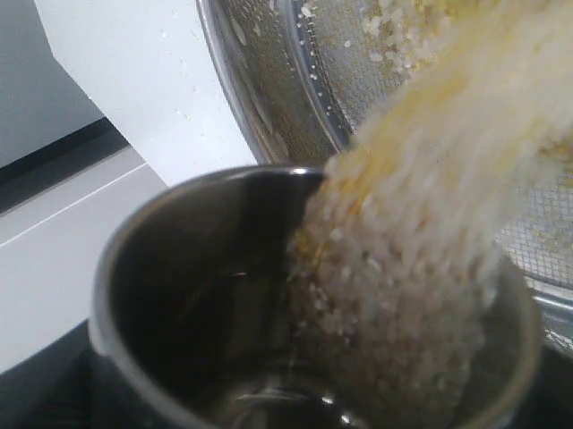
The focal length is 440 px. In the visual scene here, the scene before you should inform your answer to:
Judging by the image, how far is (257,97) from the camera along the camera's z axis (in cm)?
19.5

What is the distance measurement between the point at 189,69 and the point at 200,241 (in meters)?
0.24

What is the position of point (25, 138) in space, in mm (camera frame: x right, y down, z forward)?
(-500, -109, 859)

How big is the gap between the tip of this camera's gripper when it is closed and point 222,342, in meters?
0.02

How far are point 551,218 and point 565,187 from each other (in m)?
0.02

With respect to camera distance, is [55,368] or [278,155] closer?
[55,368]

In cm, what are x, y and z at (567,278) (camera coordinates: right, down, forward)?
(10.9, 3.3, 17.3)

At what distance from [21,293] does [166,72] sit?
682 millimetres

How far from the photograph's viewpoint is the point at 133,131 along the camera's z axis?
0.54 m

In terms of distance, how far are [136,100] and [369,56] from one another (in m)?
0.34

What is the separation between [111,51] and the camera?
1.436 feet

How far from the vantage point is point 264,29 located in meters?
0.19

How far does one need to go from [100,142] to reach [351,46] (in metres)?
0.96

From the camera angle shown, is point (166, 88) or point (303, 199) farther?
point (166, 88)

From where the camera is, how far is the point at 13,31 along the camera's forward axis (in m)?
0.68

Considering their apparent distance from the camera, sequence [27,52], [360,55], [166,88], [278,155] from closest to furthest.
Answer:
[360,55] < [278,155] < [166,88] < [27,52]

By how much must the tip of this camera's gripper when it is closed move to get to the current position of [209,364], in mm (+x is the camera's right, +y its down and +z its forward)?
(-22, 15, 2)

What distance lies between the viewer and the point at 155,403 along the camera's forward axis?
60 mm

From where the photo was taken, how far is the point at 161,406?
6.0cm

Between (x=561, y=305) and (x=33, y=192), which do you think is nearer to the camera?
(x=561, y=305)

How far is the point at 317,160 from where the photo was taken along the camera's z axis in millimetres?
211

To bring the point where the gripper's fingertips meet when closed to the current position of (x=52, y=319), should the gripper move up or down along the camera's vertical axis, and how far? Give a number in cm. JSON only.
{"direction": "down", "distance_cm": 19.9}

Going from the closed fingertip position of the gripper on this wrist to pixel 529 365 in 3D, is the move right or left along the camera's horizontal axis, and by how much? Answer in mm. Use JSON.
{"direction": "right", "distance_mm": 36}

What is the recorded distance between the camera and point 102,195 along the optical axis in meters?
0.98

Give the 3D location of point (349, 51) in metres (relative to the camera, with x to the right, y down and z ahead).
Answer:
(0.027, -0.059, 0.181)

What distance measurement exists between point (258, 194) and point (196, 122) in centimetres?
27.0

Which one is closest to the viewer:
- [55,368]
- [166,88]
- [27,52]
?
[55,368]
